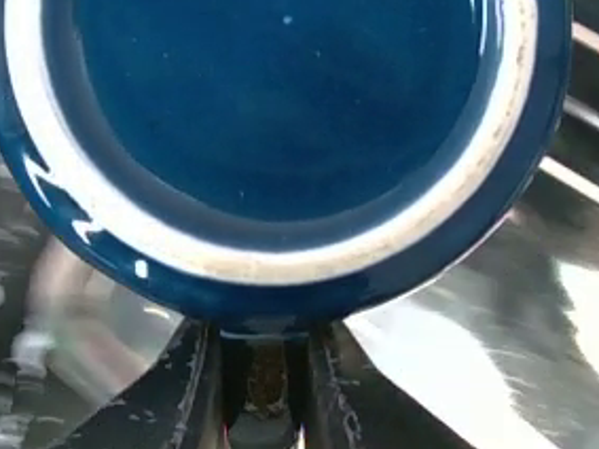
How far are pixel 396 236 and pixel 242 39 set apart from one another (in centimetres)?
3.3

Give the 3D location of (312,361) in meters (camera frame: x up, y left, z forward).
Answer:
(-0.019, -0.002, 0.113)

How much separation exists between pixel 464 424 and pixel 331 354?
0.205 m

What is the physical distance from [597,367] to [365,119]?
210 millimetres

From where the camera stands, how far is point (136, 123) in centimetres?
11.1

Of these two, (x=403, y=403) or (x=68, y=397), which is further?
(x=68, y=397)

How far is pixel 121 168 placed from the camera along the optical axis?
0.357 feet

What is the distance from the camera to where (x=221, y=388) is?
0.117 metres

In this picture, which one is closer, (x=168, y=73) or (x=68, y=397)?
(x=168, y=73)

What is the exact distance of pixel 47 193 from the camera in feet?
0.351

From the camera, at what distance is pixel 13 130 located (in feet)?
0.352

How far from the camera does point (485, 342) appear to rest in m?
0.299

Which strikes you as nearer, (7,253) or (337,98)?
(337,98)

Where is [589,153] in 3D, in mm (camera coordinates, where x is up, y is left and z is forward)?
(24, -99, 287)

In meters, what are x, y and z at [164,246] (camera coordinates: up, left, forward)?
(-0.003, 0.018, 0.107)

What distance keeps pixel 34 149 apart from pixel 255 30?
0.033 m

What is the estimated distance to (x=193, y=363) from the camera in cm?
10.9

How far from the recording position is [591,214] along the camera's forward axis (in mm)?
287

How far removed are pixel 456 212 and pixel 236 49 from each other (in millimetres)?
36

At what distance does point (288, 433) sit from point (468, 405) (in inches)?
7.14

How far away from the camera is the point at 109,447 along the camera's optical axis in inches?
3.21
